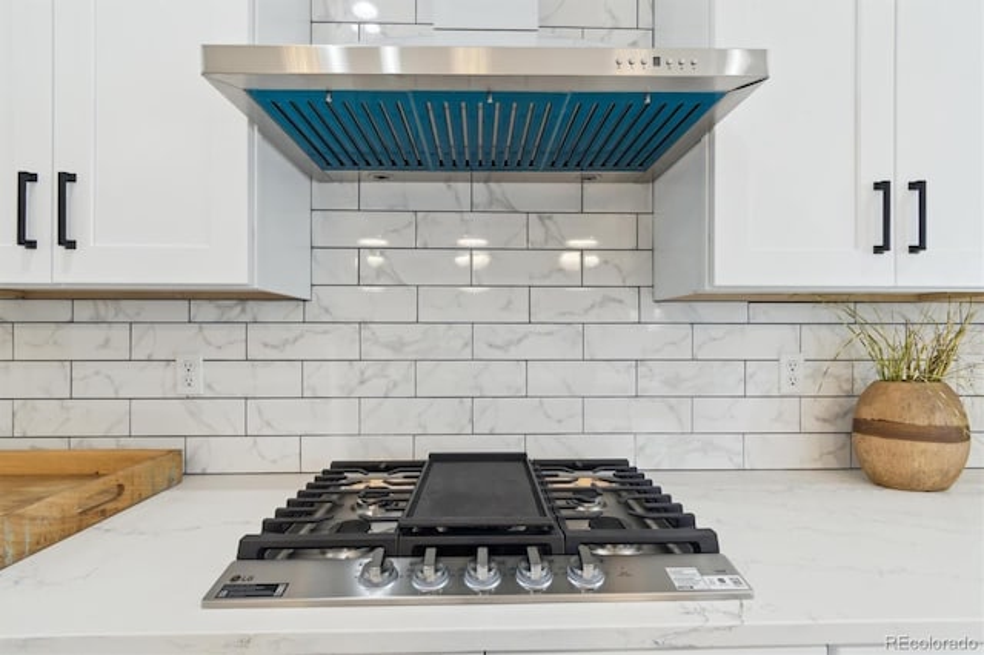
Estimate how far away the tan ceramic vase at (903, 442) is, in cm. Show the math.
Opposite edges: (851, 436), (970, 436)
Physical size ≈ 28.5 cm
Size in the image = 970 − 851 = 119 px
Focal length ≈ 590 px
Distance from the camera = focal length × physical size / size in the image = 590 × 28.5 / 119 = 141.3 cm
